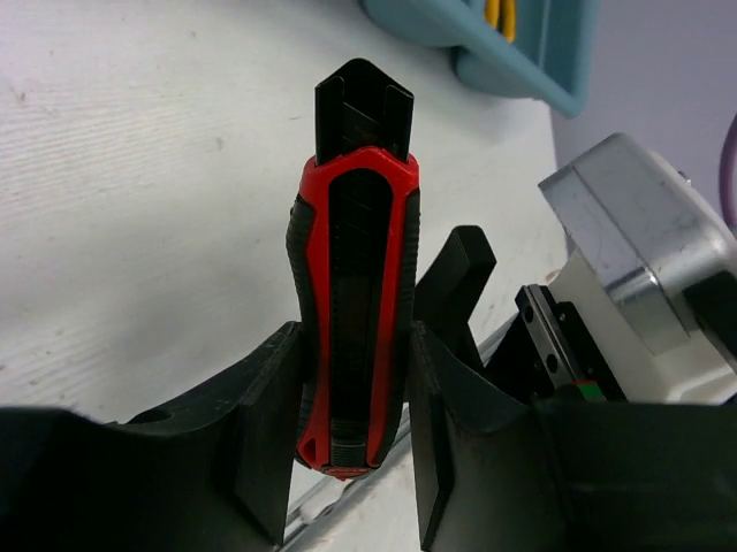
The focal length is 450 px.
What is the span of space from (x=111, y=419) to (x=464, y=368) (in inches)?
9.22

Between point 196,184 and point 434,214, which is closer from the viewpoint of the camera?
point 196,184

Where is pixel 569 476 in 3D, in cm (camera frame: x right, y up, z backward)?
(1.5, -1.5, -3.4)

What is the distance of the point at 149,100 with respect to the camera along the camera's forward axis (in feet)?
0.850

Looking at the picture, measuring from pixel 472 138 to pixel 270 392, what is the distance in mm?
441

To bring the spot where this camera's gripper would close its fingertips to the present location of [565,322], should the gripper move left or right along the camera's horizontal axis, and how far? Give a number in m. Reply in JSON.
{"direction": "right", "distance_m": 0.079}

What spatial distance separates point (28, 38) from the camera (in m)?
0.220

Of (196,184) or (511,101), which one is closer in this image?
(196,184)

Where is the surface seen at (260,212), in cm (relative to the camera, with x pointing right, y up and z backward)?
(-7.7, 4.9, -31.2)

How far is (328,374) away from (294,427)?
0.018m

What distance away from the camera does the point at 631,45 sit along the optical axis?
1.737 ft

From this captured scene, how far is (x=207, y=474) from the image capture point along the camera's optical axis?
2.45 inches

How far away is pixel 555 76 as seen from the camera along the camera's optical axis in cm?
44.4

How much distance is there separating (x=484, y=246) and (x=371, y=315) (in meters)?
0.068

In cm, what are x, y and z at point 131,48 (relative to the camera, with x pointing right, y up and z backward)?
(-13.6, 13.2, -25.2)

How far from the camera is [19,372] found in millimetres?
223

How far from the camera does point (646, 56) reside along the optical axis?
0.524 metres

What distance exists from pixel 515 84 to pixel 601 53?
25.0 centimetres

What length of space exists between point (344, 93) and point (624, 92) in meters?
0.584

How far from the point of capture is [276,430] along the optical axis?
10.6 centimetres

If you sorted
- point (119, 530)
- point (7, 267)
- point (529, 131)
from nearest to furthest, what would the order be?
point (119, 530), point (7, 267), point (529, 131)

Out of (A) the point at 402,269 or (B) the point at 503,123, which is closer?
(A) the point at 402,269

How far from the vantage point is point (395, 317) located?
12.5 centimetres

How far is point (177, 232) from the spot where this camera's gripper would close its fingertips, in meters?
0.174

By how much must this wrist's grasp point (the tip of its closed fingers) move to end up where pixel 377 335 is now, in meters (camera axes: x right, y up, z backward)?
(0.007, 0.001, 0.022)

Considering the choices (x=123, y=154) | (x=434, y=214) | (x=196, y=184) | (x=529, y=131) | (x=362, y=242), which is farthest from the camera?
(x=529, y=131)

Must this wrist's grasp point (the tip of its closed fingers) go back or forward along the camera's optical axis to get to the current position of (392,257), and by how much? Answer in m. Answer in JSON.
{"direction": "back", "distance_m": 0.034}
